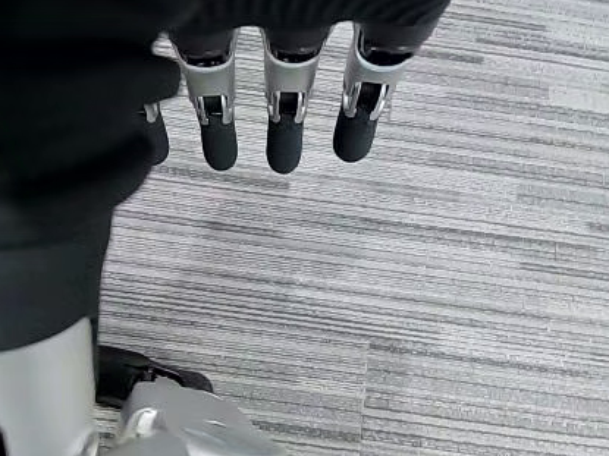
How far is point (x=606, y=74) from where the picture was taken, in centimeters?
Around 74.1 centimeters.
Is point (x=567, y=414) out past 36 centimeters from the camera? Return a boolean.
True
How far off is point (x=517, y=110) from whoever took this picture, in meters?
Around 0.702 meters.
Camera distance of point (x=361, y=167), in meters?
Around 0.645 meters.
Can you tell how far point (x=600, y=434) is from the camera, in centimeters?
Around 58.1 centimeters.
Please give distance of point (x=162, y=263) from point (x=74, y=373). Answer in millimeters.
Around 526 millimeters.
